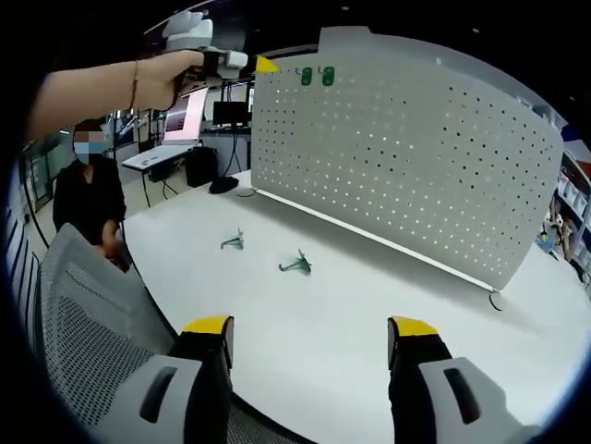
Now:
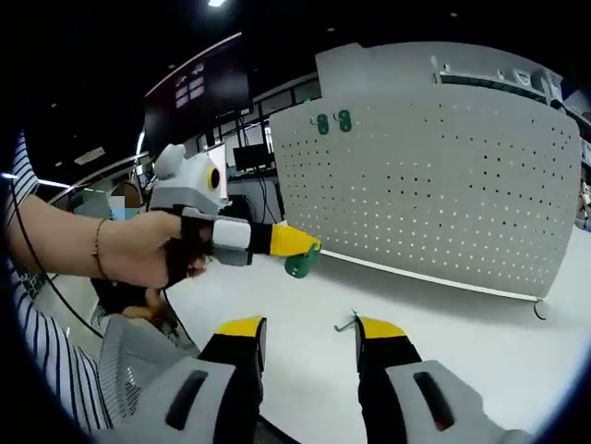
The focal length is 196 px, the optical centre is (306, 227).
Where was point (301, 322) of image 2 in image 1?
[246, 260]
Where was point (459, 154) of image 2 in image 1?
[434, 125]
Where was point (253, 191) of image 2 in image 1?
[225, 146]
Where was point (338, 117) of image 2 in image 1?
[322, 71]
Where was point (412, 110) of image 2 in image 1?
[396, 78]
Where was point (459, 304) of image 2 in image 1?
[412, 274]
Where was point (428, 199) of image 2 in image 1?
[394, 161]
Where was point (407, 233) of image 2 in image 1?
[368, 191]
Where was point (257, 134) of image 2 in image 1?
[241, 92]
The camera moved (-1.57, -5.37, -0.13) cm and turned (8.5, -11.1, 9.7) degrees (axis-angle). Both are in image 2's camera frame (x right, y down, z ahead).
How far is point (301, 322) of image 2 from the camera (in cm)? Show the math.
Match in image 1: (246, 260)
Lens distortion: too large to triangulate
Estimated depth ≈ 31.6 cm
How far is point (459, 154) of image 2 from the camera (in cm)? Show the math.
Match in image 1: (434, 125)
Lens distortion: too large to triangulate
Estimated depth ≈ 22.4 cm
